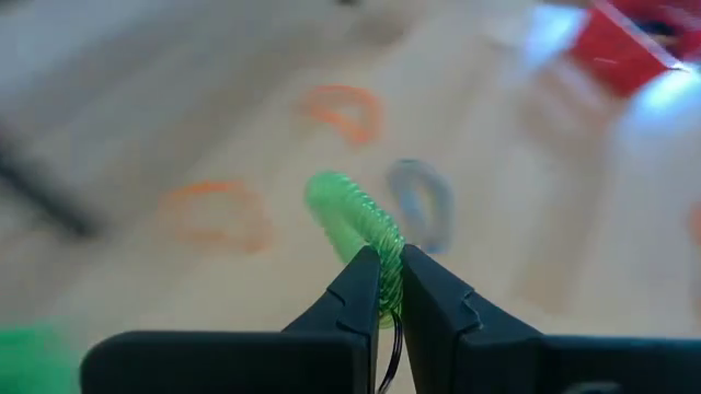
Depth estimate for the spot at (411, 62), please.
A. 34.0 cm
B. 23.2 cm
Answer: A.
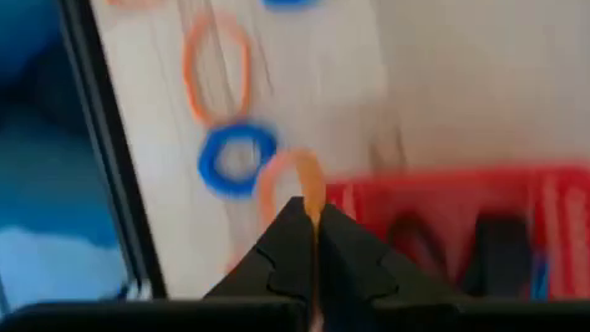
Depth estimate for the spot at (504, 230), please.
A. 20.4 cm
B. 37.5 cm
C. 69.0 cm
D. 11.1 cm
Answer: A.
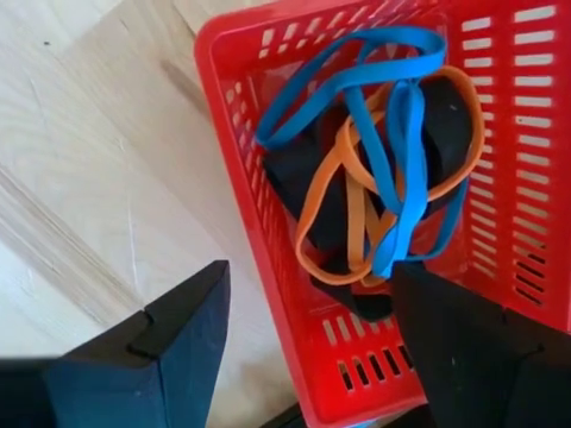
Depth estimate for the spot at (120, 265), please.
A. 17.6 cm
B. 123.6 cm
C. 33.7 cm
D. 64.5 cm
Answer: A.
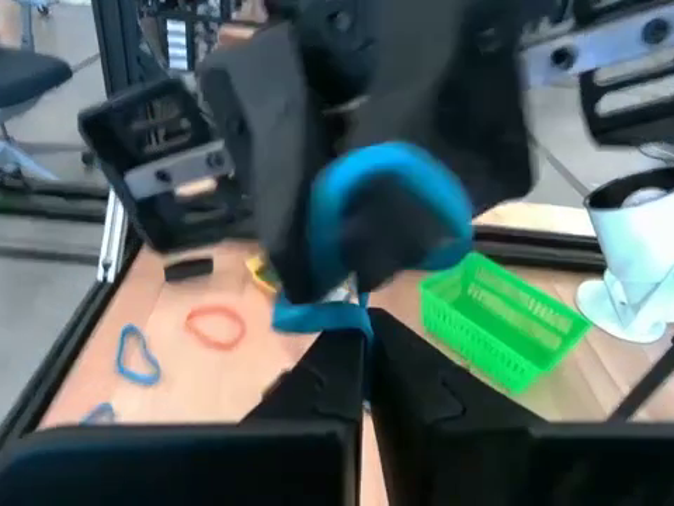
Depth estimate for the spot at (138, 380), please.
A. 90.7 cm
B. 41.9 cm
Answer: B.
